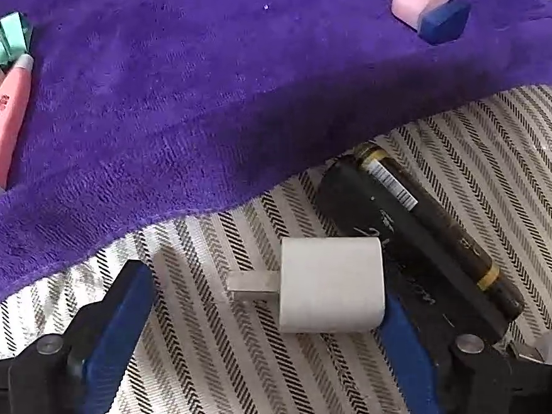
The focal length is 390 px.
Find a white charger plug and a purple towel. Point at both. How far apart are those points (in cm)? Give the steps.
White charger plug: at (329, 294), depth ≈ 9.6 cm
Purple towel: at (204, 58), depth ≈ 16.9 cm
Offset in the image plane ≈ 9.3 cm
Depth offset = 16.9 − 9.6 = 7.3 cm
Distance = √(offset in the image plane² + depth offset²) = √(9.3² + 7.3²) = 11.8 cm
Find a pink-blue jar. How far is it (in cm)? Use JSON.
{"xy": [430, 14], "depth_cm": 16.3}
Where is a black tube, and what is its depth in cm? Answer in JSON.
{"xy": [430, 228], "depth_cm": 11.2}
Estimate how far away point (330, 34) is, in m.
0.176
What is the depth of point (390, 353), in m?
0.088
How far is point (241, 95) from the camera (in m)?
0.157
